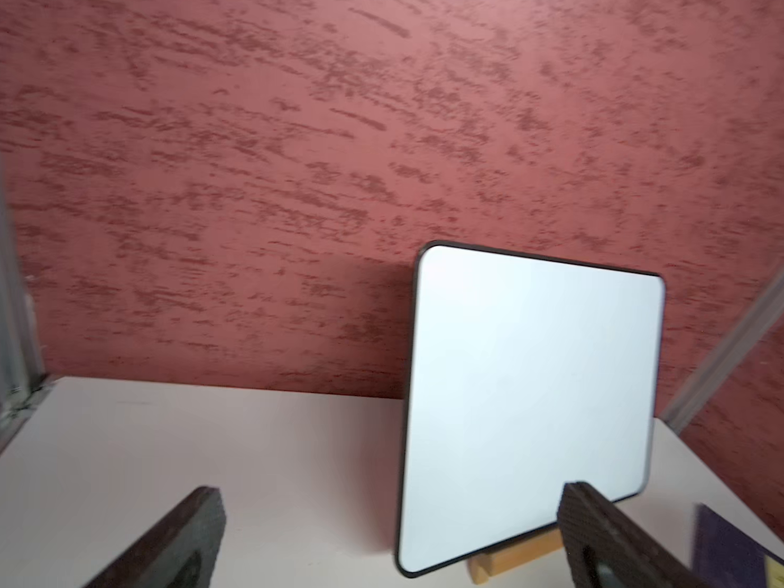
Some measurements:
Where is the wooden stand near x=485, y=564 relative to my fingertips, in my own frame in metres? right 0.099 m, down 0.317 m and forward 0.155 m
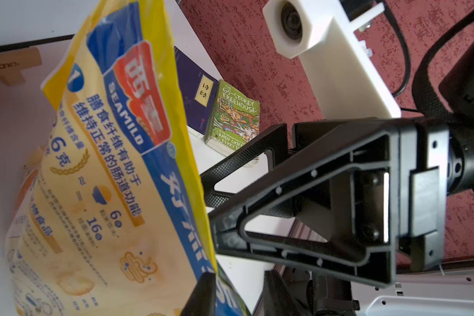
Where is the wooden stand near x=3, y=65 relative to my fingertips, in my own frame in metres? left 0.254 m, up 0.062 m and forward 0.191 m
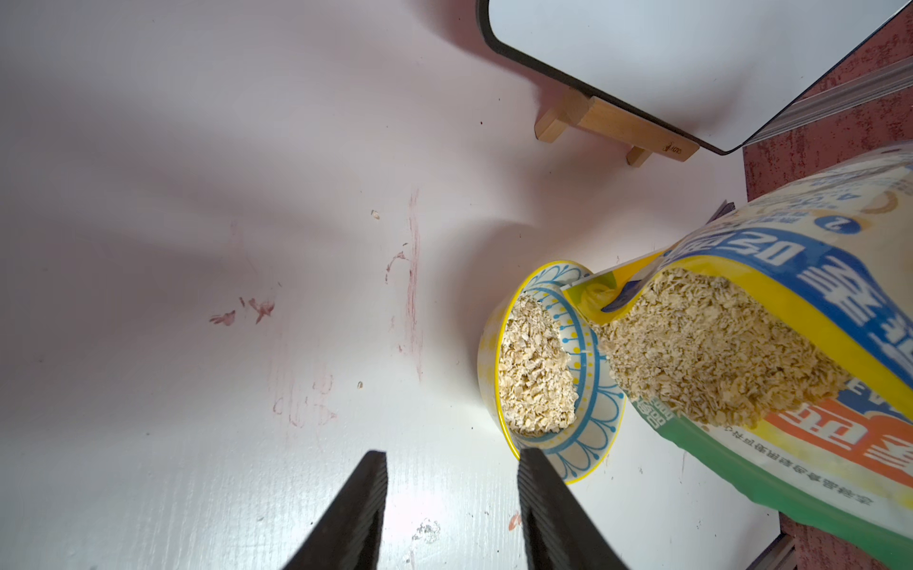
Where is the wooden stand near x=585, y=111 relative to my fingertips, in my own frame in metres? right 0.095 m, up 0.087 m and forward 0.195 m
